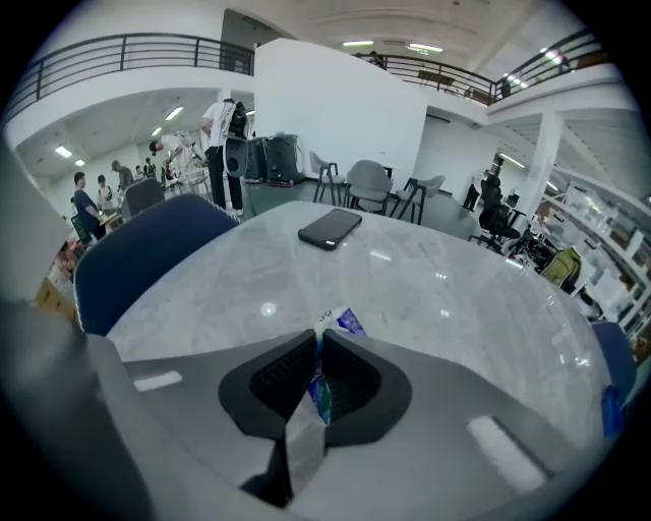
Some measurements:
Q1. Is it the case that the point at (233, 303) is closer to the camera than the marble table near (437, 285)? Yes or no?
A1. Yes.

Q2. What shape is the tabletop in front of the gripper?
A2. The tabletop is rounded.

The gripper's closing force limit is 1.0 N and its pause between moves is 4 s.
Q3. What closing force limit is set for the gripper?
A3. The closing force limit is set to 1.0 N.

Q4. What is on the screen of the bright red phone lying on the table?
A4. The phone on the table is not bright red; it is black or dark grey.

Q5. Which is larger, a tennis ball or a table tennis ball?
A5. A tennis ball is larger than a table tennis ball.

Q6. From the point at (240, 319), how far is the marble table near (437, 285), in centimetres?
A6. ~27.0 cm.

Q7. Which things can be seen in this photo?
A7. In view are a marble-look table, a phone, a small shiny packet between the gripper's jaws, several chairs, black speakers, people, and an upper level with railings.

